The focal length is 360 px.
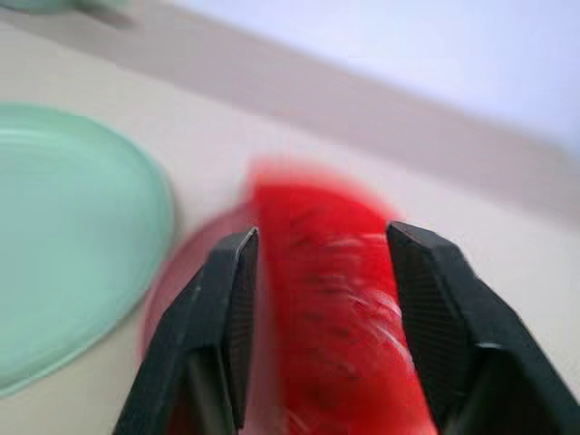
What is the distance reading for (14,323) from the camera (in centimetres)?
17.4

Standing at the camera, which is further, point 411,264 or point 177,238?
point 177,238

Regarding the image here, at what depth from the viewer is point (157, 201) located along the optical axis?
240 millimetres

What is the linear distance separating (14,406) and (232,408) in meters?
0.147

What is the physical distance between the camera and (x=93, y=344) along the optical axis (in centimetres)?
18.1

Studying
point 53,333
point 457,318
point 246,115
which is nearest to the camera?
point 457,318

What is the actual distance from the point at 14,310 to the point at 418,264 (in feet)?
0.650

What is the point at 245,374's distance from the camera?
75 mm

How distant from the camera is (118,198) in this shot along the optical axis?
0.241 metres

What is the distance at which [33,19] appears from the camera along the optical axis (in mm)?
377

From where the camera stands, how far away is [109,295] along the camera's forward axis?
194mm

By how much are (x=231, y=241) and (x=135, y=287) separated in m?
0.136

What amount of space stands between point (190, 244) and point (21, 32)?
31.7 centimetres

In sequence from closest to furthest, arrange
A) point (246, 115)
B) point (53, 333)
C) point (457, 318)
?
point (457, 318) → point (53, 333) → point (246, 115)

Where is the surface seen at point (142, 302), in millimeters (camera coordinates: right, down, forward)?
(-79, 47, 199)

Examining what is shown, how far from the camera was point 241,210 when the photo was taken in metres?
0.252

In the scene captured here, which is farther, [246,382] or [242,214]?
[242,214]

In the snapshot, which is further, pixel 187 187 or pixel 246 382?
pixel 187 187

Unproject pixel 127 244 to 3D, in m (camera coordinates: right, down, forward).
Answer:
(-0.097, 0.017, 0.220)

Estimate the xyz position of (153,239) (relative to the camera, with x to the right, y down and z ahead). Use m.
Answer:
(-0.081, 0.014, 0.221)

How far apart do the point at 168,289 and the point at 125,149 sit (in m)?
0.123

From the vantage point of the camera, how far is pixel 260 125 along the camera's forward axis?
0.366 m
